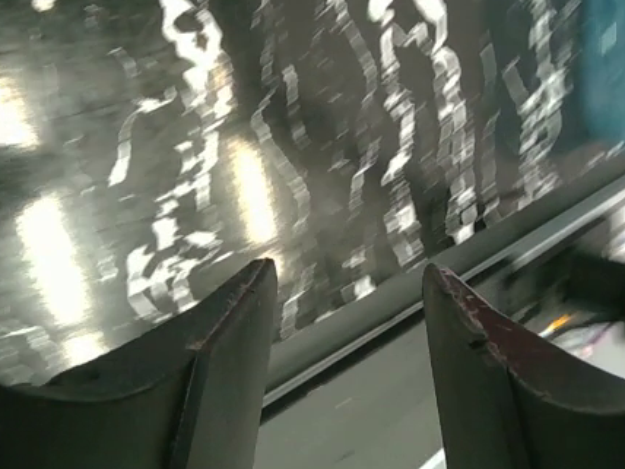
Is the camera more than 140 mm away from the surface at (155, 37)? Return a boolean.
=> true
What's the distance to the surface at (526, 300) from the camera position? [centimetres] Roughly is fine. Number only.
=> 49
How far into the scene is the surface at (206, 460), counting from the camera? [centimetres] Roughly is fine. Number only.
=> 9
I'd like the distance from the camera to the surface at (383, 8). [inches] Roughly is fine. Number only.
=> 13
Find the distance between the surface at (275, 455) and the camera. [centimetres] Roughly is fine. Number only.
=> 35
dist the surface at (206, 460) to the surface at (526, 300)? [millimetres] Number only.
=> 447
